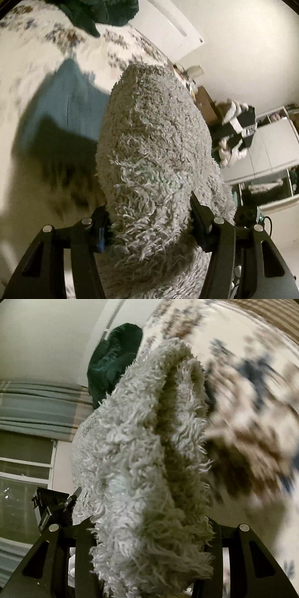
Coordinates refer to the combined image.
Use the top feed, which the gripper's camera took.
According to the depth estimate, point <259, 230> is 5.7 cm from the camera.
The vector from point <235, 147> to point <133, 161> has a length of 195.0 cm.
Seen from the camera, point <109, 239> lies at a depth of 7.2 cm.
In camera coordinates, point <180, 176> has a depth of 9.9 cm.
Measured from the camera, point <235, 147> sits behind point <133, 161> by 156.3 cm.
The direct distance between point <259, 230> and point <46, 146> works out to 37.6 cm.
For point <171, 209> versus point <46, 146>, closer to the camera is point <171, 209>.
